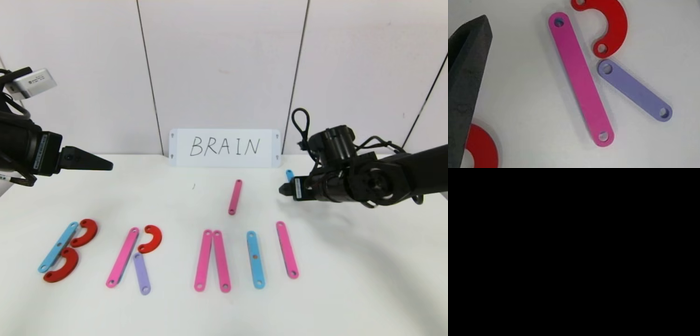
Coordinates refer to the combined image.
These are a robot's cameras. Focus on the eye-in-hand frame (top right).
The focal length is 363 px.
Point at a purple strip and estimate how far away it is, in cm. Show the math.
Location: (635, 92)
Endpoints: (599, 62), (670, 118)
Apparent size = sqrt((670 - 599)^2 + (118 - 62)^2) = 90 px
True size ≈ 9.0 cm
Distance from the camera = focal length * true size / apparent size = 363 * 9.0 / 90 = 36.3 cm
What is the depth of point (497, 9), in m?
0.337
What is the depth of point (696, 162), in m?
0.362
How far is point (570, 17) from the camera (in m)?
0.350
